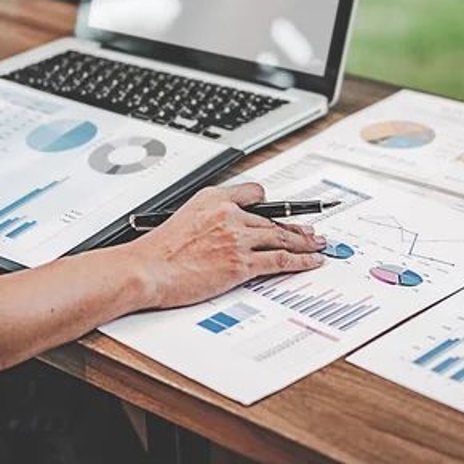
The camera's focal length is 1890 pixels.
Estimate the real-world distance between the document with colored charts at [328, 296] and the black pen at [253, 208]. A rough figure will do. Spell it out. ten centimetres
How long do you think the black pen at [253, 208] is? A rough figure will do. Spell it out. fourteen centimetres
